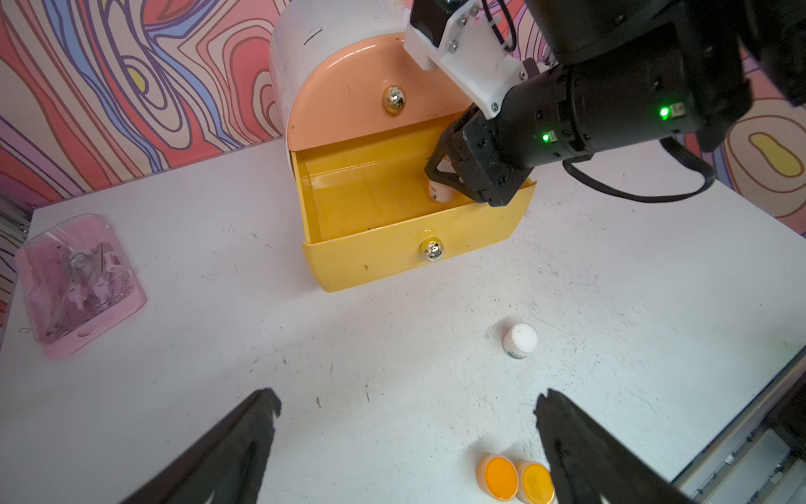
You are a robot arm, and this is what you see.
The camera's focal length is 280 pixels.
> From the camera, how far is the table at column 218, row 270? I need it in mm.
The camera is 408 mm from the table at column 218, row 270.
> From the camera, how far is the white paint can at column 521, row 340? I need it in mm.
The camera is 328 mm from the white paint can at column 521, row 340.
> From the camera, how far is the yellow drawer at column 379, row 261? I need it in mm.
The camera is 272 mm from the yellow drawer at column 379, row 261.
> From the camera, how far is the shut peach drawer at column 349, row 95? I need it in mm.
The camera is 262 mm from the shut peach drawer at column 349, row 95.
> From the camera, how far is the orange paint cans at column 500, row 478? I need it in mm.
The camera is 263 mm from the orange paint cans at column 500, row 478.
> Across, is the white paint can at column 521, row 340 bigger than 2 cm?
yes
